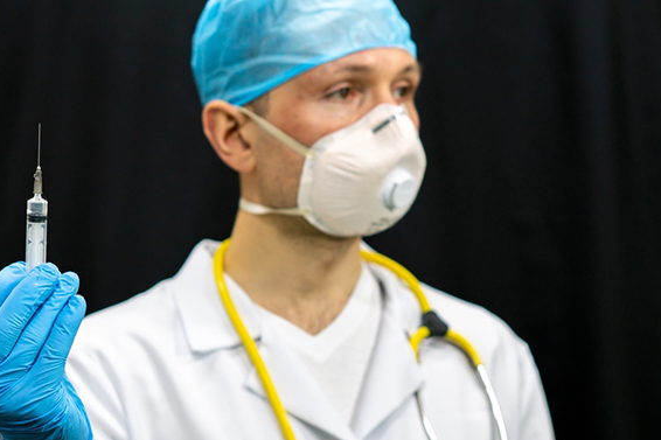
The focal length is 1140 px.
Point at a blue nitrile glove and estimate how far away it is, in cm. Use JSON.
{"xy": [28, 372], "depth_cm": 88.6}
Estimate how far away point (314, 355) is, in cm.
113.3
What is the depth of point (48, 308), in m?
0.901
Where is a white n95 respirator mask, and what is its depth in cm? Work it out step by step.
Pixel: (354, 174)
Edge pixels: (242, 209), (424, 151)
Size in pixels = √((424 − 242)² + (209 − 151)²) = 191 px
Real size ≈ 18.5 cm
Distance from the camera = focal length × real size / size in pixels = 1140 × 18.5 / 191 = 110.4 cm
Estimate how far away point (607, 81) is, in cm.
137.5
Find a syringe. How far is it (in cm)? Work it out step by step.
Pixel: (36, 217)
Edge pixels: (32, 269), (40, 124)
Size in pixels = √((40 − 32)² + (269 − 124)²) = 145 px
Real size ≈ 11.6 cm
Distance from the camera = focal length × real size / size in pixels = 1140 × 11.6 / 145 = 91.2 cm
